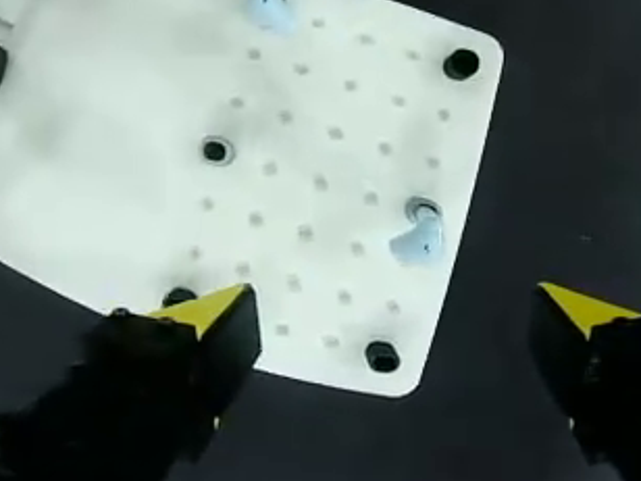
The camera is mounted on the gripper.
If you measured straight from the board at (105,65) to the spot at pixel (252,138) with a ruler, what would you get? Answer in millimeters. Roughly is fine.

Just about 71 millimetres.

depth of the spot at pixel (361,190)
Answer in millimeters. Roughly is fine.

166 millimetres or so.

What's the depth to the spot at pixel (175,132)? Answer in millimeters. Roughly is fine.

The spot at pixel (175,132) sits about 161 millimetres away.

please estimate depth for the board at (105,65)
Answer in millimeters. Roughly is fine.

Its depth is about 155 millimetres.

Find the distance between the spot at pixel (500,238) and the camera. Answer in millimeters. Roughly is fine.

The spot at pixel (500,238) sits about 178 millimetres away.

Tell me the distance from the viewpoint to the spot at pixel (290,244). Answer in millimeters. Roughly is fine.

The camera is 168 millimetres from the spot at pixel (290,244).

